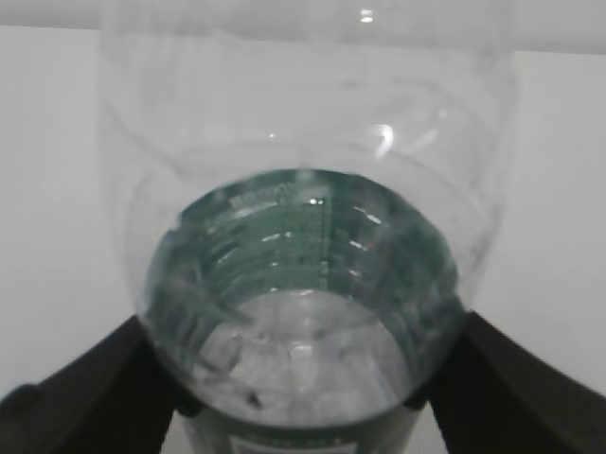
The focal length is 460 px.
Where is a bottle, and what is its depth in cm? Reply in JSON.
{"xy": [306, 153], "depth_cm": 25.5}
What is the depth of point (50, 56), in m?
0.331
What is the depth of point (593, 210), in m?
0.222
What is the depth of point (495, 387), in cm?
8.0
